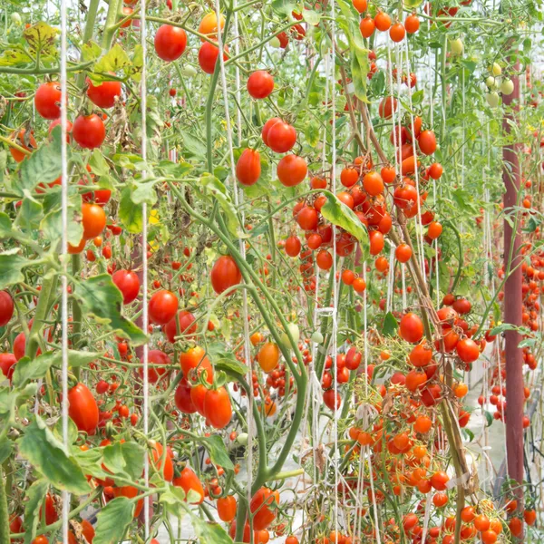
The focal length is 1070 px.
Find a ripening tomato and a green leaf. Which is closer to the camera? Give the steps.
Ripening tomato: pixel (82, 408), depth: about 88.8 cm
Green leaf: pixel (52, 459), depth: about 75.1 cm
Compare the depths: 75.1 < 88.8
Closer to the camera: green leaf
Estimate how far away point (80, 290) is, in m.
0.78
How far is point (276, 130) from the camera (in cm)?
109.2
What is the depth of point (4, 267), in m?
0.78
